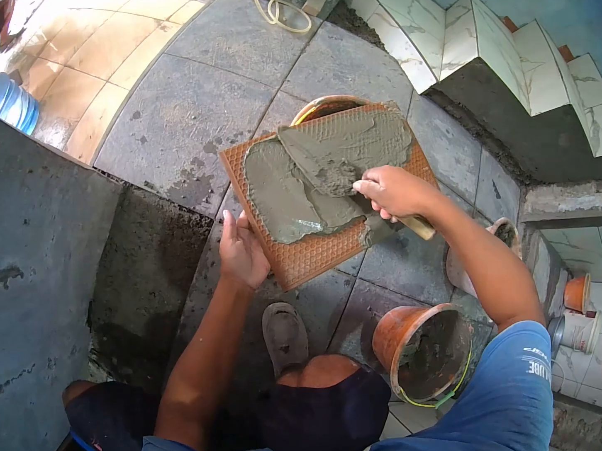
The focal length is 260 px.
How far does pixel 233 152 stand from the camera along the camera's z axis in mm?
410

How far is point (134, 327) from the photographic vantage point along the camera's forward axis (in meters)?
0.532

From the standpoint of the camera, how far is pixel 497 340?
231mm

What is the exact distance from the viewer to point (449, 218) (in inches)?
11.19

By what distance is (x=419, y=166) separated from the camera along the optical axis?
1.627 feet

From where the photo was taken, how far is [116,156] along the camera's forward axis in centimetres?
53.7

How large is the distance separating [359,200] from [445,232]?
172 millimetres

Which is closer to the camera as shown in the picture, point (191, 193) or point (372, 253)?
point (191, 193)

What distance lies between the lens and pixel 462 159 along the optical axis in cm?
81.8

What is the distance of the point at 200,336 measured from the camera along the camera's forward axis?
12.74 inches

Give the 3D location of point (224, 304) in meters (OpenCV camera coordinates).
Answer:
(-0.111, 0.114, 0.346)

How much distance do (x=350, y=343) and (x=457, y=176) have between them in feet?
2.271

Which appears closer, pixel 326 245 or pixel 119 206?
pixel 326 245

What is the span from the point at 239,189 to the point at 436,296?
2.346 ft

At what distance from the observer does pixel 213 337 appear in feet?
1.045

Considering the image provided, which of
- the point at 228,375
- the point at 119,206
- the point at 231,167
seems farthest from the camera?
the point at 119,206

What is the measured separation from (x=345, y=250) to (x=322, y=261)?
4.6cm

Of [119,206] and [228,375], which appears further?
[119,206]

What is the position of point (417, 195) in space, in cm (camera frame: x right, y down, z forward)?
(14.9, -4.0, 30.2)

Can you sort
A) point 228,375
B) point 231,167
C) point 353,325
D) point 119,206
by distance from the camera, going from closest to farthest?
point 228,375
point 231,167
point 119,206
point 353,325

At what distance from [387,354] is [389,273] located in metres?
0.240

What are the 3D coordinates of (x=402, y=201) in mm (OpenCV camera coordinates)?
(132, -32, 314)

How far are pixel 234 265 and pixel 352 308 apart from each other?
0.426 metres
